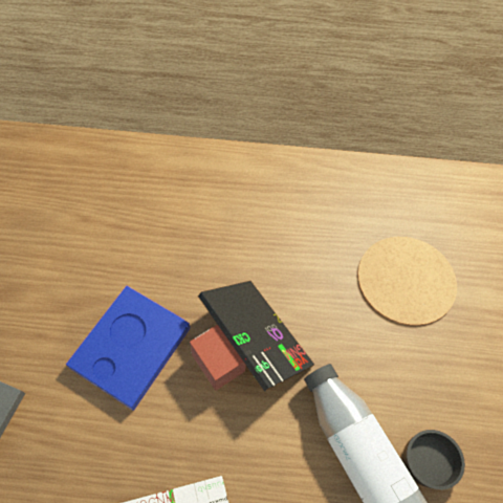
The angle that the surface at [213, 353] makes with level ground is 0 degrees.
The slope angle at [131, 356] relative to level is 0 degrees.
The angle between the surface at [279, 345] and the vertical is 53 degrees.
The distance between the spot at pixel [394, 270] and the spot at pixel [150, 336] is 0.269 meters.
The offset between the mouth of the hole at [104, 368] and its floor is 0.004 meters.
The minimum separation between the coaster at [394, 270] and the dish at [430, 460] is 0.108 meters.
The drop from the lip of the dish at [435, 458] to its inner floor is 0.014 meters.
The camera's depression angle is 61 degrees.
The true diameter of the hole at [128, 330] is 0.036 meters.
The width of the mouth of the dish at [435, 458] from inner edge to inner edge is 0.045 meters.
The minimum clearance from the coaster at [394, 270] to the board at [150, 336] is 0.185 meters.
